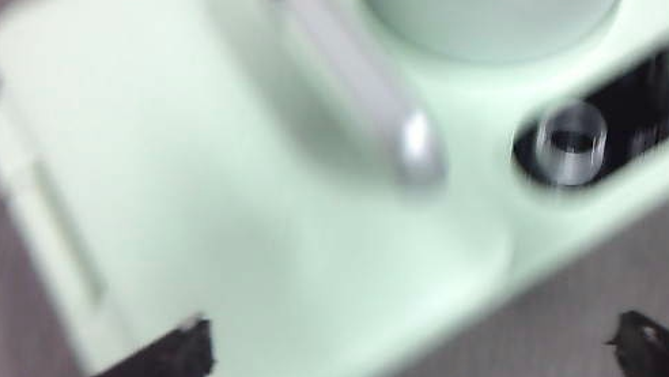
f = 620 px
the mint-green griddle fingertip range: 19.4 centimetres
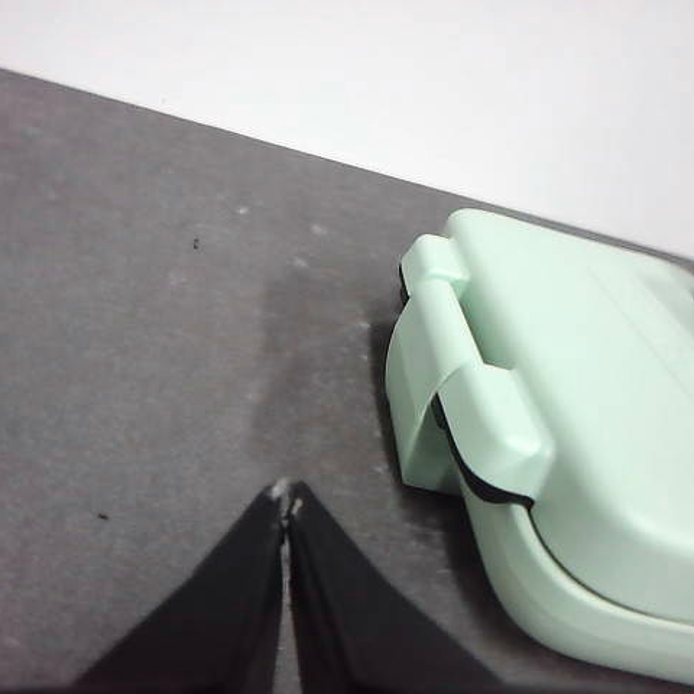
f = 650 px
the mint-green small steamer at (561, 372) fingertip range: 16.7 centimetres
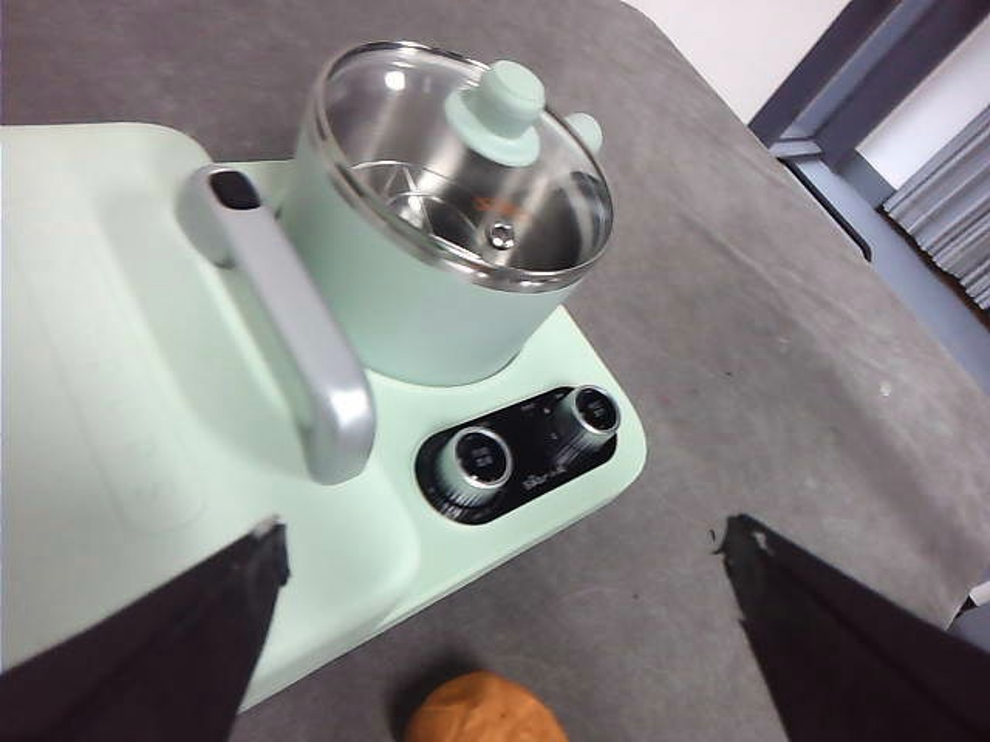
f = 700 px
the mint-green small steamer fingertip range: 19.0 centimetres
